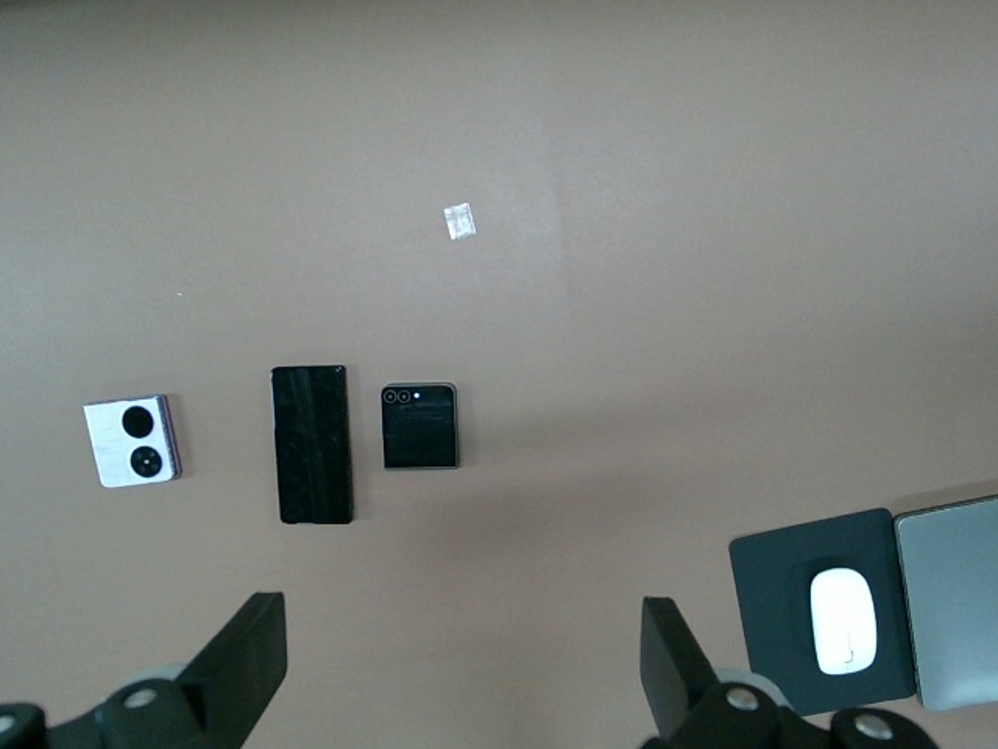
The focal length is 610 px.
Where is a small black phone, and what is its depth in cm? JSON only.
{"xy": [417, 409], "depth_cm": 58.7}
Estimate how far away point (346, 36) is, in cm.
54.4
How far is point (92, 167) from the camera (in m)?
0.57
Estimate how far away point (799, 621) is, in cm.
60.7
